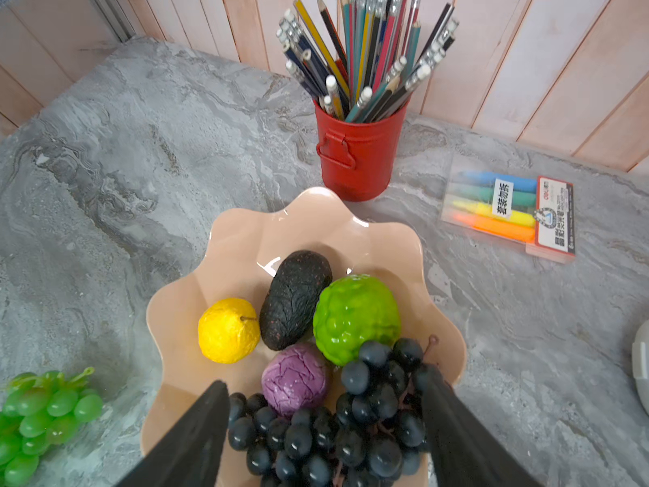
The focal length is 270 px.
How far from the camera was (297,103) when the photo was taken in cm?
42.7

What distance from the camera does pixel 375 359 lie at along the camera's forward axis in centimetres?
17.5

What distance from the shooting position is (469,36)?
1.067 ft

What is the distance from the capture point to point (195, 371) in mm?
235

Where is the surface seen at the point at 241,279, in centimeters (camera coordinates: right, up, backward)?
(-8.6, -3.5, -28.0)

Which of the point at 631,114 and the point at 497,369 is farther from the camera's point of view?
the point at 631,114

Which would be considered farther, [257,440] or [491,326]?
[491,326]

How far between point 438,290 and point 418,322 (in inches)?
2.72

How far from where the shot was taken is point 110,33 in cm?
56.1

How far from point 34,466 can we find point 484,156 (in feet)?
1.778

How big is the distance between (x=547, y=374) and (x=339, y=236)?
22.6 cm

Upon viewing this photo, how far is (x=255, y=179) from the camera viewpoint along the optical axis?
0.368 metres

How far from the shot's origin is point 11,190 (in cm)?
39.0

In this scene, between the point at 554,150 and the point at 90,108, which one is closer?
the point at 554,150

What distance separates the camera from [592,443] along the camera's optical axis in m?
0.229

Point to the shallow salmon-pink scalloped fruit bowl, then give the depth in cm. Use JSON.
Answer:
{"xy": [248, 227], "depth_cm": 27.5}

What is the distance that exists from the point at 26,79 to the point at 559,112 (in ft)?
2.815

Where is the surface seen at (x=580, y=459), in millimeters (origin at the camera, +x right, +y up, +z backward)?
(209, -164, -225)
